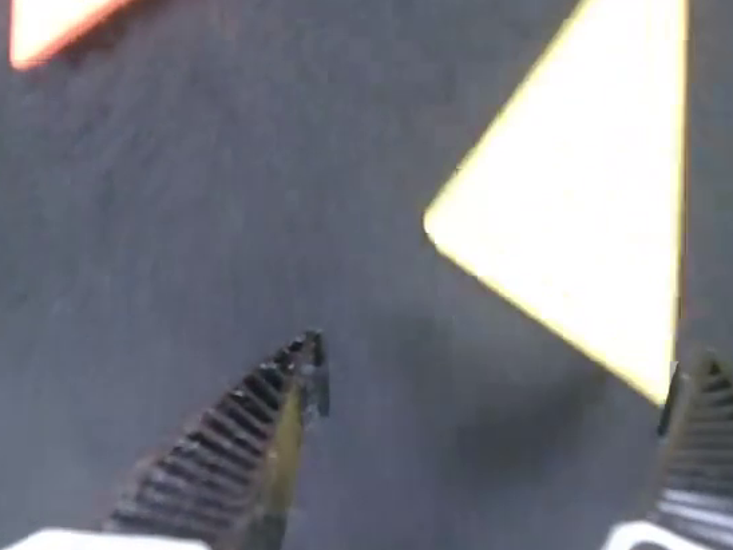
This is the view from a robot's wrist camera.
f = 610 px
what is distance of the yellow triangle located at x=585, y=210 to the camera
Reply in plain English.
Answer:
Maybe 13 cm.
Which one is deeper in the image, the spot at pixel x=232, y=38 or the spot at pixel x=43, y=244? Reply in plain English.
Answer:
I'd go with the spot at pixel x=43, y=244.
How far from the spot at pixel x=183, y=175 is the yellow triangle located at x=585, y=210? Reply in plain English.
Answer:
approx 9 cm
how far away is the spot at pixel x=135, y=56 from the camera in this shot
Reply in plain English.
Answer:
12 cm.
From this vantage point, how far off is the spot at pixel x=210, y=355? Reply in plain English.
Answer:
About 15 cm from the camera.
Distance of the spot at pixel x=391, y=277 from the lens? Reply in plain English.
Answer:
The depth is 14 cm.
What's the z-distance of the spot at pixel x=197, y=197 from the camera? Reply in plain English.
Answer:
I'd estimate 13 cm.
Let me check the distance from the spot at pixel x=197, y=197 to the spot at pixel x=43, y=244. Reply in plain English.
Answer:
Roughly 4 cm in a straight line.
